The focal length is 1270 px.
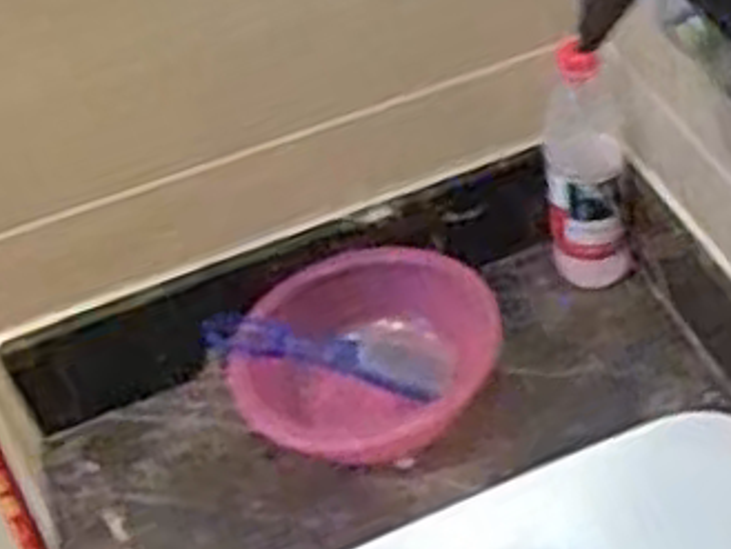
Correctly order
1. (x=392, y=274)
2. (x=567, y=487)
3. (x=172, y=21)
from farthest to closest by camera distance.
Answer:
(x=392, y=274) → (x=172, y=21) → (x=567, y=487)

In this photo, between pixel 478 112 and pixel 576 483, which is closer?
pixel 576 483

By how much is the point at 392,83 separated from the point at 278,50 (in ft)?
0.298

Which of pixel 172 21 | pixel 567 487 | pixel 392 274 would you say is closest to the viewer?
pixel 567 487

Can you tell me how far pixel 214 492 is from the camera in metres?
0.999

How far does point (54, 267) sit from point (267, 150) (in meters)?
0.179

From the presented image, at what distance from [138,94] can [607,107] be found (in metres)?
0.362

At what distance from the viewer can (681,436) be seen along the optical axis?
0.797m

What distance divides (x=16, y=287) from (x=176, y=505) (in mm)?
201

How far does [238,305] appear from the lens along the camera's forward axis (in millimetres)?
1053

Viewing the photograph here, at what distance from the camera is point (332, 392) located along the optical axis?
99.3 cm

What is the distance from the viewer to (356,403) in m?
0.988

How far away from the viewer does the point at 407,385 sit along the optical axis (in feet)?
3.254

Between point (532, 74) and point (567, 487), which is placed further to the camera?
point (532, 74)

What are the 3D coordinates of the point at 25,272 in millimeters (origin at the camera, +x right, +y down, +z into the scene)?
(-247, -4, 1003)

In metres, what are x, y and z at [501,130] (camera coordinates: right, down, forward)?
(0.110, -0.117, 1.023)

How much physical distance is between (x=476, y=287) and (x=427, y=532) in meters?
0.274

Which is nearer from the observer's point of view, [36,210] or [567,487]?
[567,487]

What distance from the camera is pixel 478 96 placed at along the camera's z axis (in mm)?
1002

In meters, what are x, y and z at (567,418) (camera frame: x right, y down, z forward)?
(0.155, 0.111, 0.971)

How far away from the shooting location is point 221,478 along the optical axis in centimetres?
100.7

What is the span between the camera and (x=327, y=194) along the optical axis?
102.8cm

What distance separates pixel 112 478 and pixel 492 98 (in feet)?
1.346
